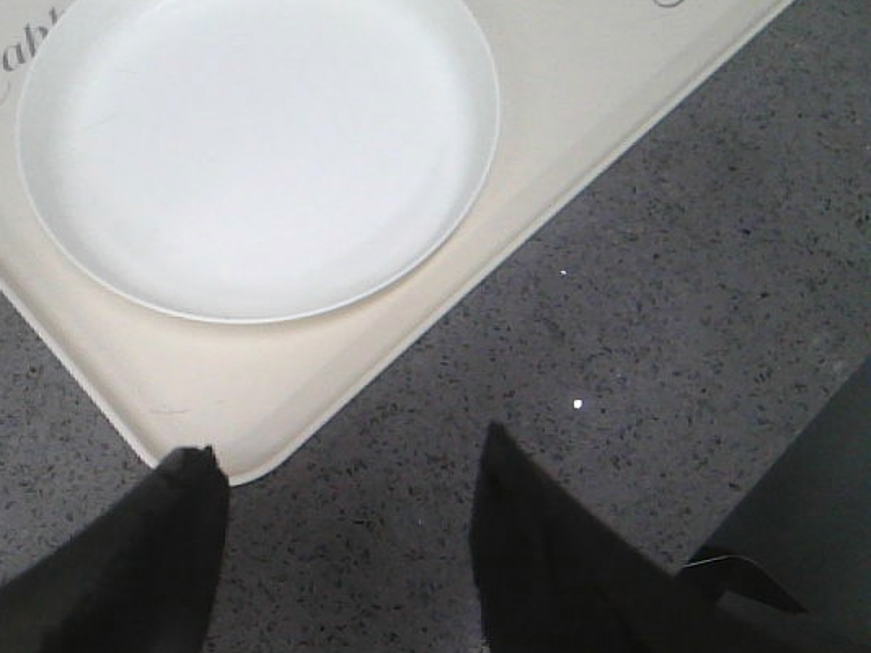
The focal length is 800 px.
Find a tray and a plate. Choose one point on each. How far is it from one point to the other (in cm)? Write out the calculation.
Tray: pixel (604, 48), depth ≈ 33.4 cm
Plate: pixel (253, 142), depth ≈ 32.2 cm
Difference in the image plane ≈ 15.0 cm
Depth difference = 33.4 − 32.2 = 1.2 cm
Straight-line distance = √(difference in the image plane² + depth difference²) = √(15.0² + 1.2²) = 15.0 cm
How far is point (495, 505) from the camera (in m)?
0.11
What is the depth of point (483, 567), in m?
0.12
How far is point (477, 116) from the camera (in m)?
0.31
